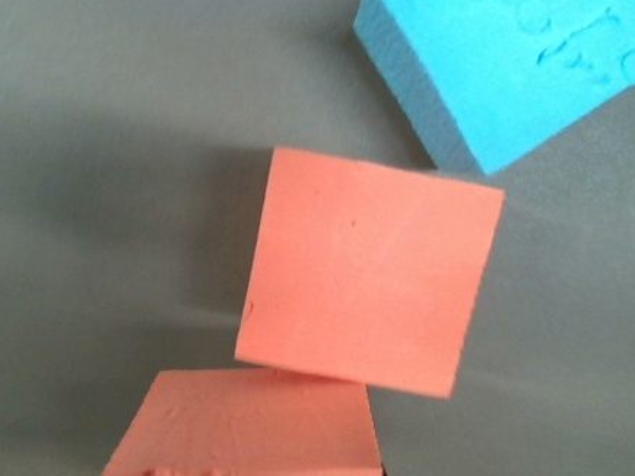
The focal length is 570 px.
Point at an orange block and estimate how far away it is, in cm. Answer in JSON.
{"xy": [371, 257], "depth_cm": 15.0}
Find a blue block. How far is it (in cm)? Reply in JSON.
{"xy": [508, 24], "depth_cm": 13.9}
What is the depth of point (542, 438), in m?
0.221
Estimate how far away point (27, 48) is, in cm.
20.0
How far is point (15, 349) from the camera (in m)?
0.222
